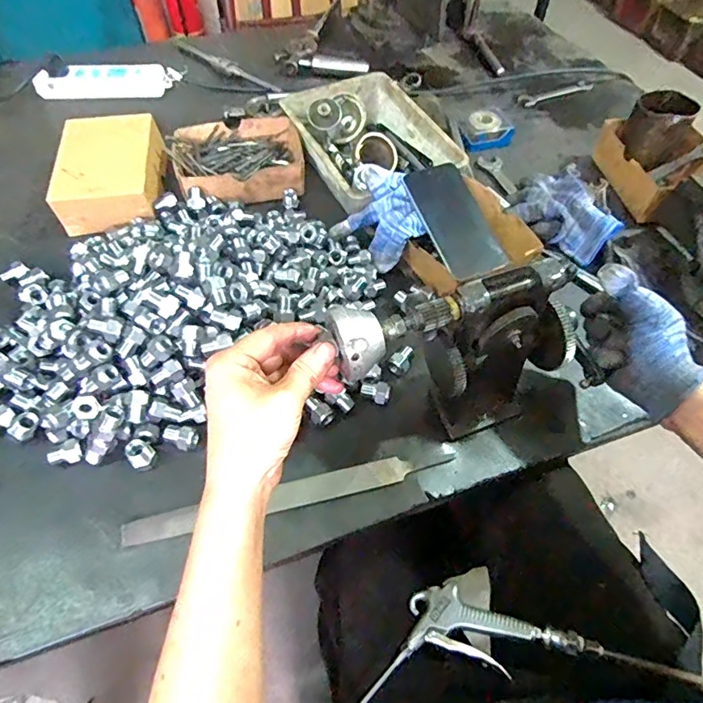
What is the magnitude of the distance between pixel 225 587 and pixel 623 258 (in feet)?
1.978

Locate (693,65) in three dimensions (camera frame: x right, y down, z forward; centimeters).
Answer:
(155.7, -129.9, 218.9)

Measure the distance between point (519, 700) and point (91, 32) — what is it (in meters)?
2.348

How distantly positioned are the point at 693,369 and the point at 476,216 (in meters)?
0.292

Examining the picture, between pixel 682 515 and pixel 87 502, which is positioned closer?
pixel 87 502

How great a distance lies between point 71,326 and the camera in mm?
471

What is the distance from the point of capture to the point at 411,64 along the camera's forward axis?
920 mm

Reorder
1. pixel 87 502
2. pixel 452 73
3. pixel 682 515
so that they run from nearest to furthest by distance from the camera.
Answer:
pixel 87 502
pixel 452 73
pixel 682 515

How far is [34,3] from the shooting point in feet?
5.468

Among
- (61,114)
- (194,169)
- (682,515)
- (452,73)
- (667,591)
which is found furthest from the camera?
(682,515)

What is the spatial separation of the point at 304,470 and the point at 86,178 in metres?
0.468

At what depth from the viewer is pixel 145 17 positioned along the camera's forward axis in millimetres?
1948

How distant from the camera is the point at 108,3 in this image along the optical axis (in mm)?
1823

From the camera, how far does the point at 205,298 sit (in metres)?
0.475

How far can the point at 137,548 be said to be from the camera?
0.412 metres

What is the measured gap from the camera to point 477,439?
47.5 cm

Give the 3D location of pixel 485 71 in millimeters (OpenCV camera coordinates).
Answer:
(249, -522, 898)

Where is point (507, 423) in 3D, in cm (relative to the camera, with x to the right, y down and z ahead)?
(15.6, 7.2, 48.2)

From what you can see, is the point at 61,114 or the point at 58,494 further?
the point at 61,114

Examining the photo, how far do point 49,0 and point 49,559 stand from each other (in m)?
2.079

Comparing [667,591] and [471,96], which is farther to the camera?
[471,96]

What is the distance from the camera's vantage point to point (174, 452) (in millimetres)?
462

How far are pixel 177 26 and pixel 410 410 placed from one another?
87.31 inches
